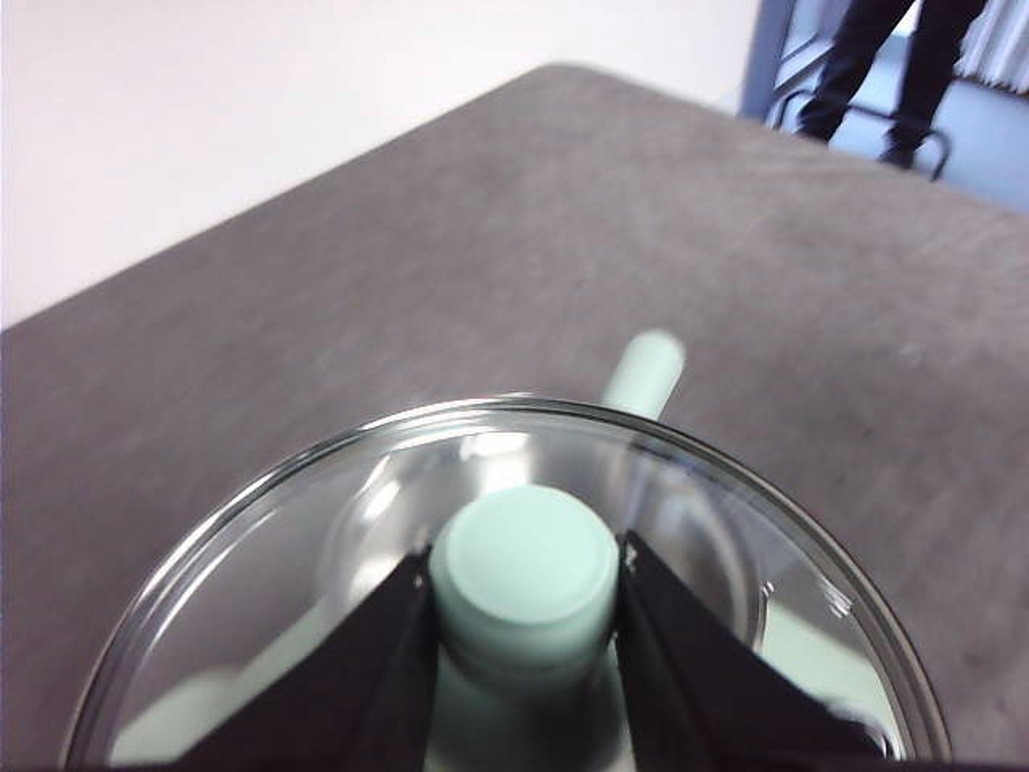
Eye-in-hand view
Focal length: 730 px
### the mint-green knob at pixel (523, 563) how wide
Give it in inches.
1.0 in

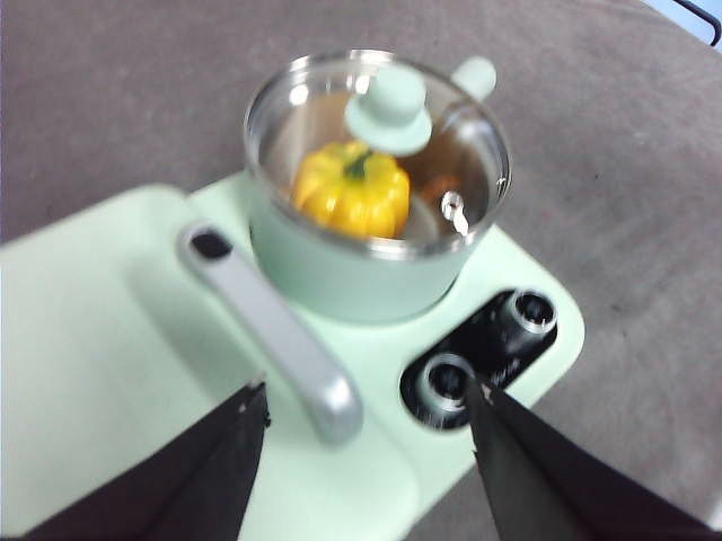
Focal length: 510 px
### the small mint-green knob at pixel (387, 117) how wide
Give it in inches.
1.8 in

